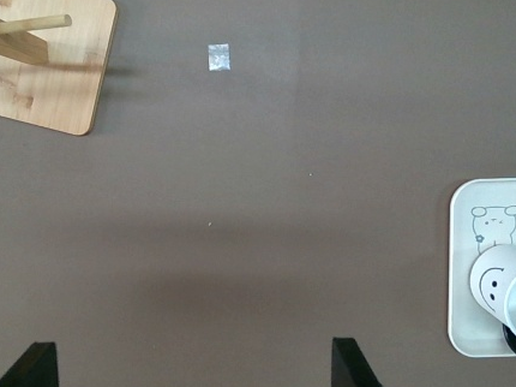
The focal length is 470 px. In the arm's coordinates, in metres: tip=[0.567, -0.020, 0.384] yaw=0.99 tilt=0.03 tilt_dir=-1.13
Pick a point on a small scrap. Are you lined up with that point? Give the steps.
Small scrap: at (217, 57)
Going straight down, the gripper lands at: (223, 190)
Offset right in the picture ≈ -0.004 m
Offset up in the picture ≈ 0.155 m
Picture right, in the arm's axes = (cos(yaw), sin(yaw)) = (cos(0.99), sin(0.99)) = (0.549, 0.836)
Picture up, in the arm's axes = (-sin(yaw), cos(yaw)) = (-0.836, 0.549)
Move = offset right × picture right + offset up × picture up = -0.004 × (0.549, 0.836) + 0.155 × (-0.836, 0.549) = (-0.132, 0.082) m
Goal = tip + move = (0.567, -0.020) + (-0.132, 0.082) = (0.435, 0.062) m
Length of the move = √((-0.132)² + 0.082²) = 0.155 m
Lined up (within 0.02 m)? 0.155 ≥ 0.02, so no
